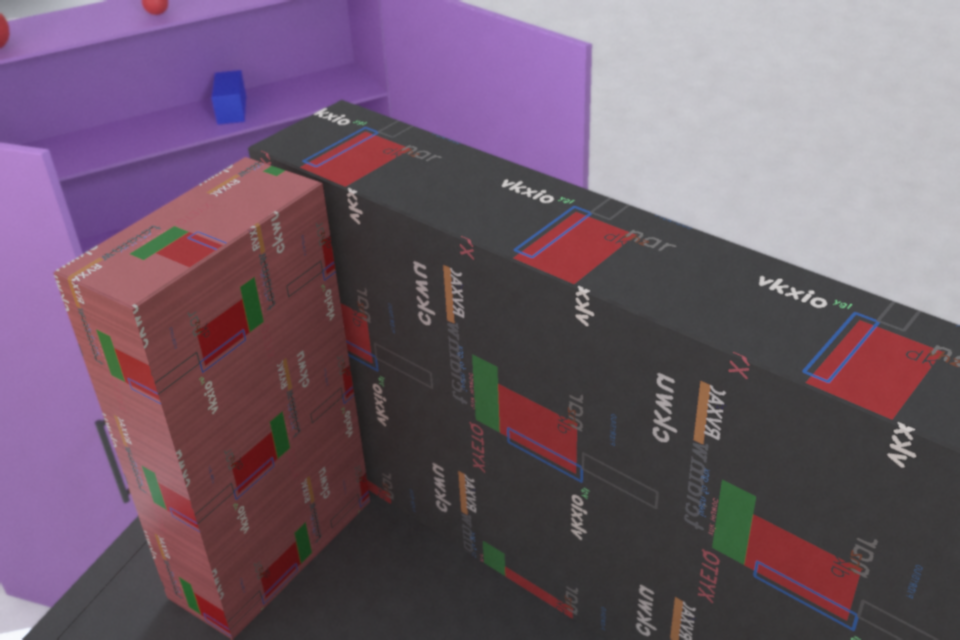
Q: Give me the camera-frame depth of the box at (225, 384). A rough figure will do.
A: 38 cm
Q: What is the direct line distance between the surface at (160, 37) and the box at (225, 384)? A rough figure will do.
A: 154 cm
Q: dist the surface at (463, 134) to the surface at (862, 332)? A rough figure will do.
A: 149 cm
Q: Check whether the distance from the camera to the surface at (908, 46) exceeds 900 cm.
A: no
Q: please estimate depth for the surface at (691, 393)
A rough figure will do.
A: 32 cm
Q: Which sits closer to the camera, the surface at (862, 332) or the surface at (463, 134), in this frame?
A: the surface at (862, 332)
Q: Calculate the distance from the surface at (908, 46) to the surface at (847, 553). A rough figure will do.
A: 400 cm
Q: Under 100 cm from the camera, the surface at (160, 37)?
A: no
